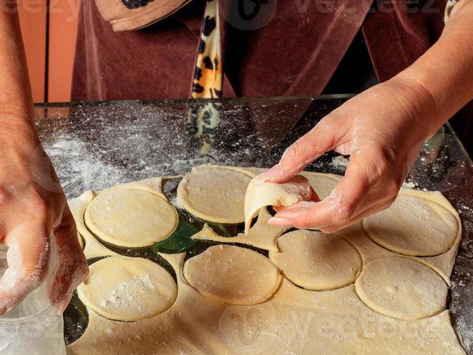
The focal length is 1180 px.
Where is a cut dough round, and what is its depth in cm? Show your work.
Location: (232, 275)
Opposite edges: (184, 267), (279, 282)
Span in pixels = sqrt((279 - 184)**2 + (282 - 267)**2) = 96 px
Real span ~ 7.6 cm
Distance = focal length * real span / span in pixels = 1180 * 7.6 / 96 = 93.4 cm
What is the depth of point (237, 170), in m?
1.028
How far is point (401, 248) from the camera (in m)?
0.973
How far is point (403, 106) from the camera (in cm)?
87.9
